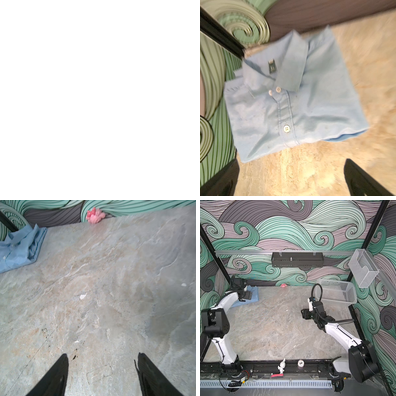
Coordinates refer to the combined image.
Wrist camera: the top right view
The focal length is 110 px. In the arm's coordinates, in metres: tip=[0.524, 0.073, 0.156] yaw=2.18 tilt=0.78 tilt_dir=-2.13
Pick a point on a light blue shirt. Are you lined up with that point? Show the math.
Light blue shirt: pixel (289, 101)
Where the gripper would land if lowered vertically: (315, 144)
Offset right in the image ≈ -0.038 m
Offset up in the image ≈ 0.077 m
Image right, in the arm's axes = (cos(yaw), sin(yaw)) = (cos(2.18), sin(2.18)) = (-0.572, 0.820)
Image up, in the arm's axes = (-sin(yaw), cos(yaw)) = (-0.820, -0.572)
Move = offset right × image right + offset up × image up = -0.038 × (-0.572, 0.820) + 0.077 × (-0.820, -0.572) = (-0.041, -0.075) m
Goal = tip + move = (0.524, 0.073) + (-0.041, -0.075) = (0.483, -0.002) m
Distance to move = √((-0.041)² + (-0.075)²) = 0.085 m
Lined up (within 0.02 m)? 0.085 ≥ 0.02, so no
